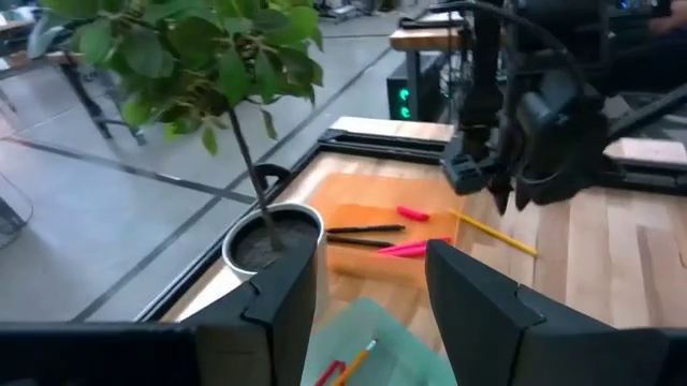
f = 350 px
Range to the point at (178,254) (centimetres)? 195.9cm
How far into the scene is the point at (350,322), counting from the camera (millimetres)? 481mm
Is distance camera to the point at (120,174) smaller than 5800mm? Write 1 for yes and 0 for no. 1
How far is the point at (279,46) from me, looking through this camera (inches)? 10.8in
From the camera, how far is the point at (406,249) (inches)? 22.0in
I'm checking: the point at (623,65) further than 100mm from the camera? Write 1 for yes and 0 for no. 1
